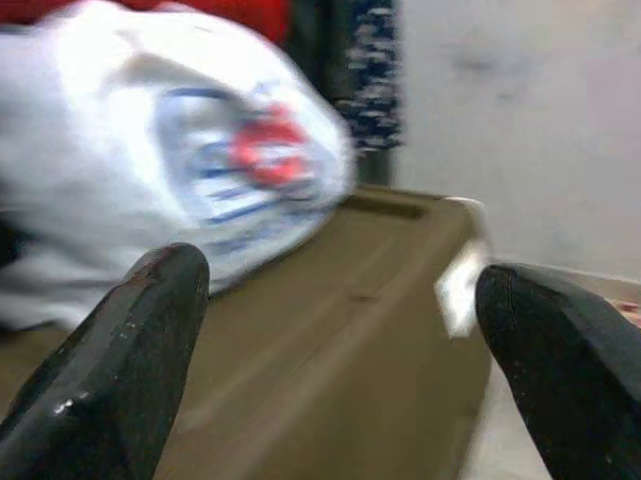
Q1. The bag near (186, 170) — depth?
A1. Approximately 307 mm.

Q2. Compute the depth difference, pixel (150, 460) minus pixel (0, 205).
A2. Approximately -190 mm.

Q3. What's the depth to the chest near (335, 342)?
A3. Approximately 260 mm.

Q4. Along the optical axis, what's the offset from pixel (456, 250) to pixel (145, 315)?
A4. Approximately -305 mm.

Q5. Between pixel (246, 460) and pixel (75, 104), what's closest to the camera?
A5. Pixel (246, 460).

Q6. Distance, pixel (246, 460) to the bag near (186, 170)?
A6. Approximately 196 mm.

